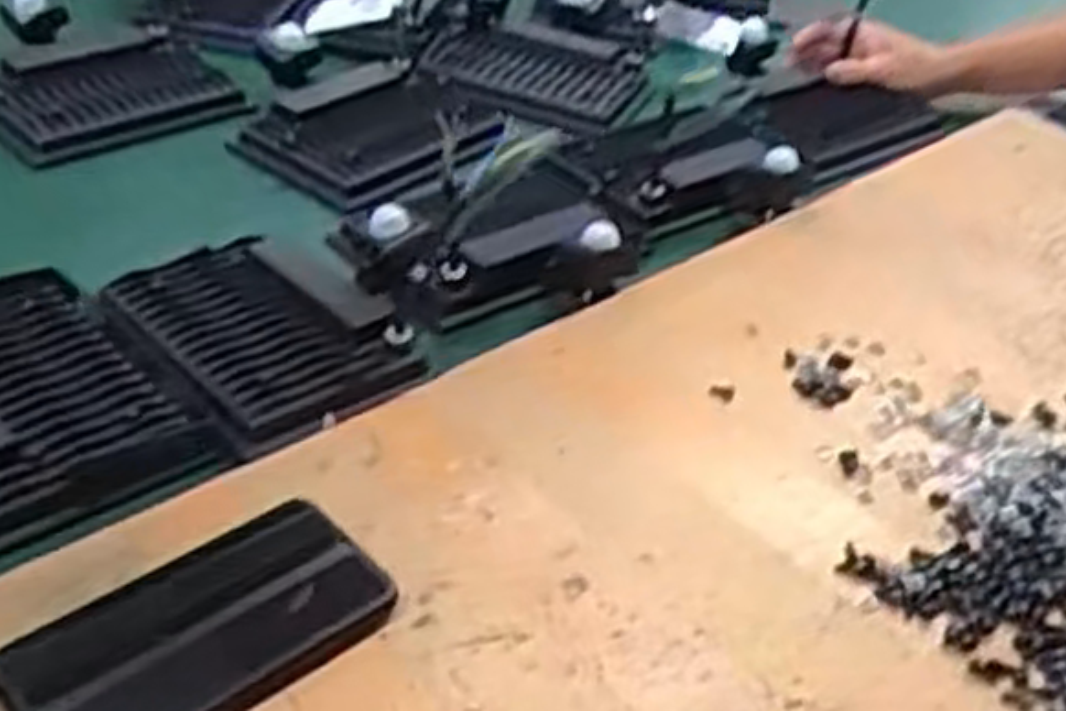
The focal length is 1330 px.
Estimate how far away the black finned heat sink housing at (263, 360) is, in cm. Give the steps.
Opposite edges: (99, 293), (427, 376)
True span ≈ 19.6 cm
Span in pixels = √((427 − 99)² + (376 − 293)²) = 338 px
Depth = focal length × true span / span in pixels = 1330 × 19.6 / 338 = 77.1 cm
